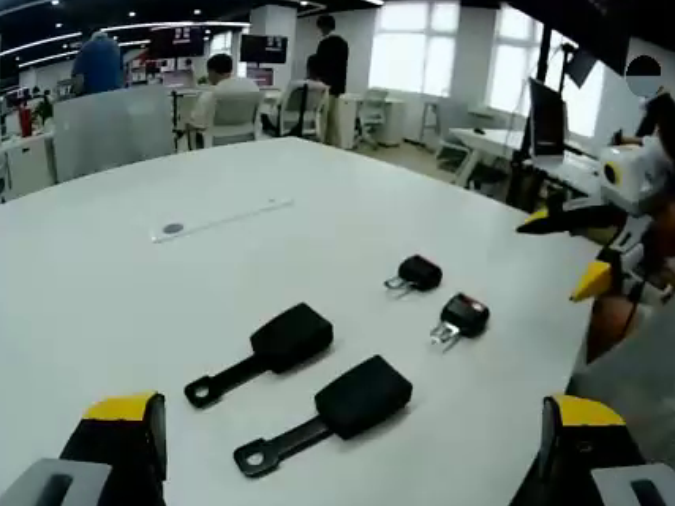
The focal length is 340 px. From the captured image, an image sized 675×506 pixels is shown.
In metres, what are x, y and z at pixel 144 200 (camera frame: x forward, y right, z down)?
(0.640, -0.422, -0.110)

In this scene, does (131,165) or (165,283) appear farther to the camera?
(131,165)

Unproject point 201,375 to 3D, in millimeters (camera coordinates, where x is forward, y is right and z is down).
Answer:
(285, -129, 117)

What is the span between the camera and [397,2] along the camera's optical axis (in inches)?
170.43

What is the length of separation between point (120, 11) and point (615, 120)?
7856 mm

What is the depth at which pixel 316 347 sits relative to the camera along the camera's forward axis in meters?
0.314

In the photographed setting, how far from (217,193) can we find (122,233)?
23.7 cm

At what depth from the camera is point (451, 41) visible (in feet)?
13.217

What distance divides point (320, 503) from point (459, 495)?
0.343ft

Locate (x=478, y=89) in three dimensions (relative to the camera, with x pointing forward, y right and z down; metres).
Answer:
(3.996, 1.964, -2.277)

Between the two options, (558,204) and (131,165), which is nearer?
(558,204)

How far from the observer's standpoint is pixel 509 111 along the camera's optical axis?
150.34 inches

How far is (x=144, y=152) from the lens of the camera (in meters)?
0.956

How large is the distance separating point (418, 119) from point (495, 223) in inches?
183.32

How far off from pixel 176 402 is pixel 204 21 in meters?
7.230

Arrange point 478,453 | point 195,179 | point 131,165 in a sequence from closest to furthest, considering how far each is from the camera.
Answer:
1. point 478,453
2. point 195,179
3. point 131,165

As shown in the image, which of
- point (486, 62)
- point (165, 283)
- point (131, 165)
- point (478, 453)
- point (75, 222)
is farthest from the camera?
point (486, 62)

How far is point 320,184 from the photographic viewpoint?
775 mm

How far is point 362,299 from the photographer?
0.408 metres

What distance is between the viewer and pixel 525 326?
369mm

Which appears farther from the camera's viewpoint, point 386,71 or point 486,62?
point 386,71

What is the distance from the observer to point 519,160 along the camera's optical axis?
2.969ft

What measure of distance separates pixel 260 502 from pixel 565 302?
1.525 feet
